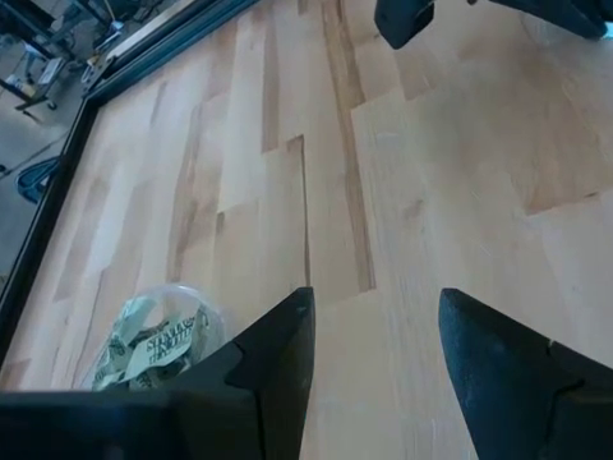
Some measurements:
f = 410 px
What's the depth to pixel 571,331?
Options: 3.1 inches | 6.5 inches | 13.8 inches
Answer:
6.5 inches
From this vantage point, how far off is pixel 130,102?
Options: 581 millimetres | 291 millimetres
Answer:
581 millimetres
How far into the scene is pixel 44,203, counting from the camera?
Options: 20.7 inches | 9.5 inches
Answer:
20.7 inches
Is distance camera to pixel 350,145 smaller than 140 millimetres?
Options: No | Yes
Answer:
No
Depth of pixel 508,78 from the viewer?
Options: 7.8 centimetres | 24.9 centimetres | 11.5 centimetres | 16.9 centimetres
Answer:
24.9 centimetres
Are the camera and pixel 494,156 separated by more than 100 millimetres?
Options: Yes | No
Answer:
Yes
